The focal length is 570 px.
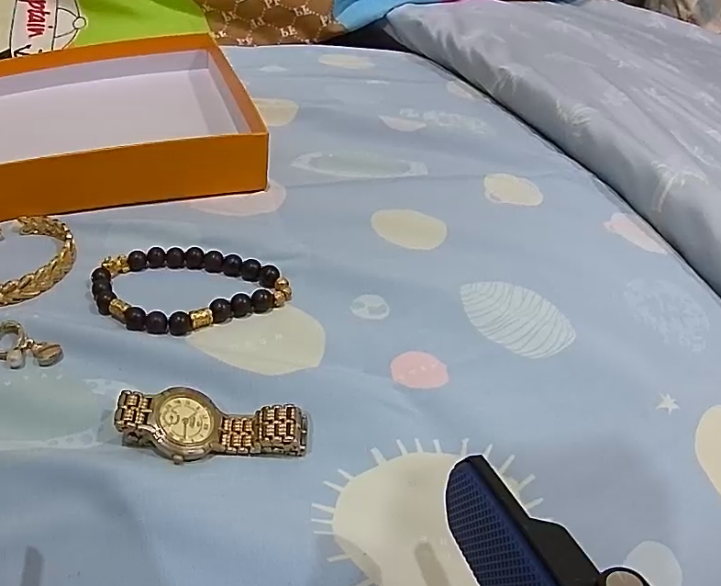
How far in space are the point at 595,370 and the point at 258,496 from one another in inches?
5.43

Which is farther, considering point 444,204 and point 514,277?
point 444,204

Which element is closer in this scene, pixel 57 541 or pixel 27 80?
pixel 57 541

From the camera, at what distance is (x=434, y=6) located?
574 millimetres

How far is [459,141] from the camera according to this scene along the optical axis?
361 millimetres

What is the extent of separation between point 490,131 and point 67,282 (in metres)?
0.298

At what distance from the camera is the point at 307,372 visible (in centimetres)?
18.7

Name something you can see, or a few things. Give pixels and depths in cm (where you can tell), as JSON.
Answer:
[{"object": "gold watch", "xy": [212, 422], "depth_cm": 16.1}, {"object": "dark bead bracelet", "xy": [192, 290]}, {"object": "empty orange box", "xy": [70, 196], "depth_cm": 24.1}, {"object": "gold braided bangle", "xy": [13, 263]}]

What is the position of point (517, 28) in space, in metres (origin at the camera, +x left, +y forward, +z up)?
(-0.178, 0.537, 0.270)

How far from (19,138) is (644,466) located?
37.7cm

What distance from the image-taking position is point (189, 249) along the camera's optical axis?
223 millimetres

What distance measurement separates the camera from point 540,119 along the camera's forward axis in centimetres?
39.1

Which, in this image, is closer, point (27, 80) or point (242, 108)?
point (242, 108)

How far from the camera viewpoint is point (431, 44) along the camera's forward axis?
1.666 ft

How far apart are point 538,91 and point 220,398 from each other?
0.339 meters

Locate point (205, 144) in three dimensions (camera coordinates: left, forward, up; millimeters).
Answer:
(70, 252, 70)

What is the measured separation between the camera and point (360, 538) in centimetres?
14.4

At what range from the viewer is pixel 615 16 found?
2.520ft
